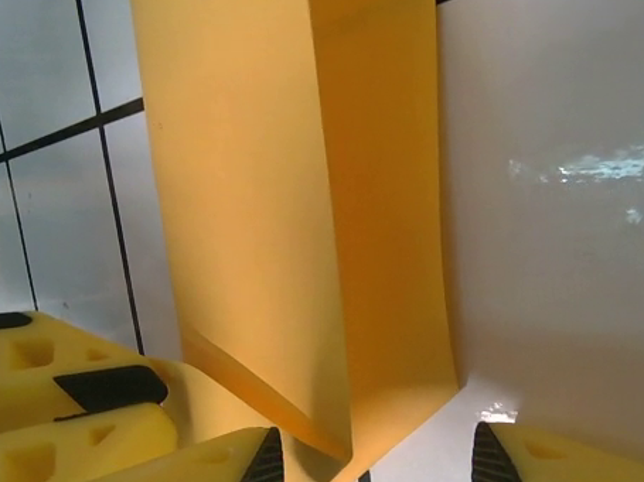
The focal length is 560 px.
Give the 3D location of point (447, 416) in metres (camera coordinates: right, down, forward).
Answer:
(0.024, 0.033, 0.104)

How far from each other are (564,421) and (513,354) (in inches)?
0.52

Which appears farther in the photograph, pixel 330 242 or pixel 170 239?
pixel 170 239

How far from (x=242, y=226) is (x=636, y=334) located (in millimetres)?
77

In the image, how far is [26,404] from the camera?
0.433 ft

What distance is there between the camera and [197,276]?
5.73 inches

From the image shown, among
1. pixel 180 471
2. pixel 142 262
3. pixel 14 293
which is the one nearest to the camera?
pixel 180 471

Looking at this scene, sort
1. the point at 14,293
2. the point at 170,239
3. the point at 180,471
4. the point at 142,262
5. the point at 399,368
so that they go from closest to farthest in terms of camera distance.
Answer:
the point at 180,471, the point at 399,368, the point at 170,239, the point at 142,262, the point at 14,293

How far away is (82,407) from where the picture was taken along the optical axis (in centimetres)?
13.5

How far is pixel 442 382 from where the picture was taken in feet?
0.326

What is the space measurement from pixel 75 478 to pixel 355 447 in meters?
0.063

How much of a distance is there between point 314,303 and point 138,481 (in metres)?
0.040

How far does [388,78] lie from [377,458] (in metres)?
0.067

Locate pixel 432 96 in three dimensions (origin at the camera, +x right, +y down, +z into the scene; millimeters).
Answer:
(19, -24, 93)

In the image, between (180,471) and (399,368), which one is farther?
(399,368)

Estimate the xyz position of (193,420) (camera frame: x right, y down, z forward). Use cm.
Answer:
(-3.2, 4.5, 14.2)

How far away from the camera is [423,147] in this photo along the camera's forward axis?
9.3 cm

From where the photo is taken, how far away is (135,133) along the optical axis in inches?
6.71

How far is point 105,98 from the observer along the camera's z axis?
0.180 meters

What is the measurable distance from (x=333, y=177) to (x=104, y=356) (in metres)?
0.089

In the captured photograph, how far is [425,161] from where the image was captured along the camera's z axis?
9.4 centimetres

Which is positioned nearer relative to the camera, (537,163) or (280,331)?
(537,163)

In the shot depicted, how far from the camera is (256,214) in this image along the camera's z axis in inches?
4.44
